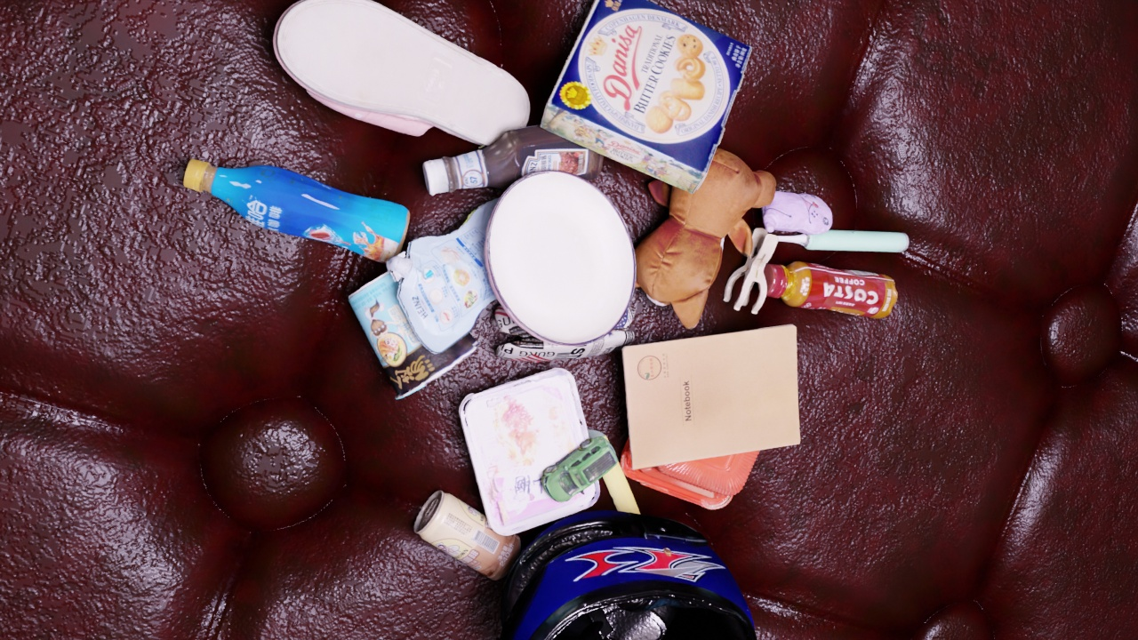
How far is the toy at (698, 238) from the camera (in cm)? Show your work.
Endpoints: (744, 162), (645, 293)
Physical size ~ 19.0 cm
Size in the image = sqrt((744 - 645)**2 + (293 - 162)**2) = 164 px
Focal length ~ 820 px
Depth = focal length * physical size / size in the image = 820 * 19.0 / 164 = 95.0 cm
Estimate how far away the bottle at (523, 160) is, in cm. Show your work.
Endpoints: (423, 174), (601, 156)
Physical size ~ 19.5 cm
Size in the image = sqrt((601 - 423)**2 + (174 - 156)**2) = 179 px
Depth = focal length * physical size / size in the image = 820 * 19.5 / 179 = 89.3 cm
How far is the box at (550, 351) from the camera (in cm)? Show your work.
Endpoints: (499, 332), (633, 331)
Physical size ~ 15.5 cm
Size in the image = sqrt((633 - 499)**2 + (332 - 331)**2) = 134 px
Depth = focal length * physical size / size in the image = 820 * 15.5 / 134 = 94.9 cm
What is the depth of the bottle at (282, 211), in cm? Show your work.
Endpoints: (185, 172), (405, 238)
Physical size ~ 23.5 cm
Size in the image = sqrt((405 - 185)**2 + (238 - 172)**2) = 230 px
Depth = focal length * physical size / size in the image = 820 * 23.5 / 230 = 83.8 cm
